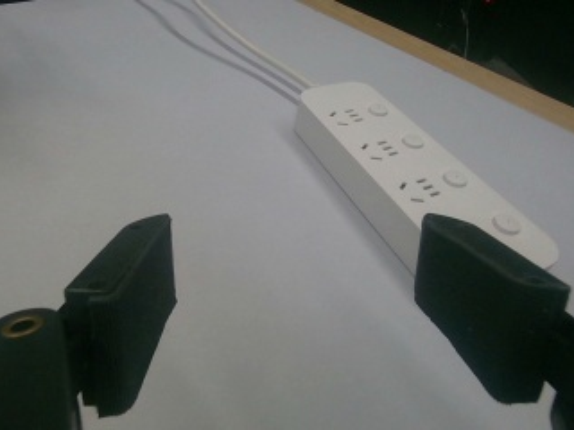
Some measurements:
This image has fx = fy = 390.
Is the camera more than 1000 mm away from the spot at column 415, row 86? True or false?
False

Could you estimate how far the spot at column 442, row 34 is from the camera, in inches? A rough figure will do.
75 in

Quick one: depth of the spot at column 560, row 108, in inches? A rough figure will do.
17 in

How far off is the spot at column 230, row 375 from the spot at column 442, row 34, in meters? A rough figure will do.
2.09 m

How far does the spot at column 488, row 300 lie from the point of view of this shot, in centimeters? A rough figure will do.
8 cm

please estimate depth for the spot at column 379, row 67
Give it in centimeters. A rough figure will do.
43 cm

